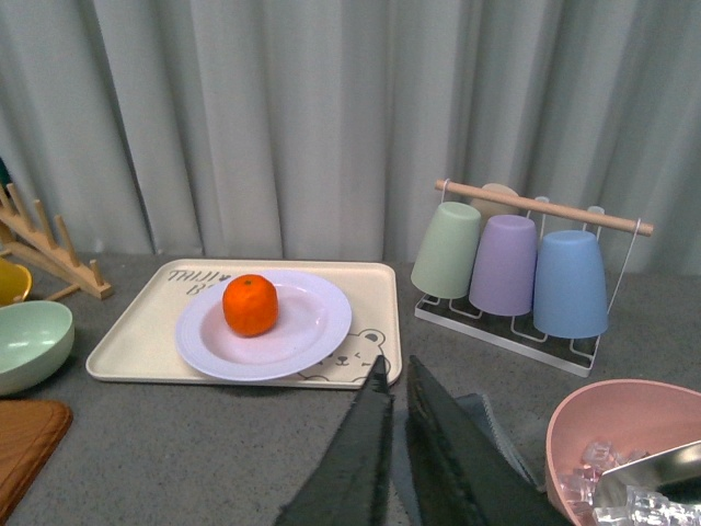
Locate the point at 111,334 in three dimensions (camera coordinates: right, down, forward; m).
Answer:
(-0.318, 0.088, 0.574)

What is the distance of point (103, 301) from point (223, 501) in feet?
1.36

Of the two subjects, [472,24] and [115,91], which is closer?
[472,24]

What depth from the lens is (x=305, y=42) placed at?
59.1cm

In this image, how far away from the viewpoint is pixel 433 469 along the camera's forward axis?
74mm

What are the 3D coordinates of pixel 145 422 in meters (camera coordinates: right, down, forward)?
(-0.219, 0.163, 0.460)

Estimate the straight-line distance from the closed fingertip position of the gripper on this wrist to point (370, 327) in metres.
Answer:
0.50

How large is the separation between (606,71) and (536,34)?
4.47 inches

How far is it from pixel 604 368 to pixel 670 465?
21.3 centimetres

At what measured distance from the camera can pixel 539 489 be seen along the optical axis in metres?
0.39

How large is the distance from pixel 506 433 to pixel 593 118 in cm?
47.1

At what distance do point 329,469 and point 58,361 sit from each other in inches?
22.20

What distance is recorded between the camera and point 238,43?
591 mm

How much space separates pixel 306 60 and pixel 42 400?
53.0 centimetres

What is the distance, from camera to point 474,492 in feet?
0.20

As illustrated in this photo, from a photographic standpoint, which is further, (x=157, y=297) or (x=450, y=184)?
(x=157, y=297)

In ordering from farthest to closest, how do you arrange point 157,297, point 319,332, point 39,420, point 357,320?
1. point 157,297
2. point 357,320
3. point 319,332
4. point 39,420

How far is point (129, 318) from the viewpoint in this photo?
616 millimetres

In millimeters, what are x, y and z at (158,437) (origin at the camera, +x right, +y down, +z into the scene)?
(-197, 173, 443)

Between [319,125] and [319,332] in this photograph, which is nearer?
[319,332]

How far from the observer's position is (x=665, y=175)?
65.5cm

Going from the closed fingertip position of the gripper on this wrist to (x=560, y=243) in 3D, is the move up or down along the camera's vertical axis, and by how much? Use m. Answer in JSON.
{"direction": "up", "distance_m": 0.050}

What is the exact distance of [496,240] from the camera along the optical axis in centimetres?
50.8

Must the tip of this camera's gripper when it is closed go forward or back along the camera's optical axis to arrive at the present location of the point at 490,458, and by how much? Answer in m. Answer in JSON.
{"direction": "back", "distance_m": 0.032}

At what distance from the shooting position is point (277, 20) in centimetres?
59.0

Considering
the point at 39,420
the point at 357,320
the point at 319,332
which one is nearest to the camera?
the point at 39,420

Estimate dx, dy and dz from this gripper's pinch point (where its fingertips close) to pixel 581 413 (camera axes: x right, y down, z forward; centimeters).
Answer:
(19.0, 10.2, 27.2)
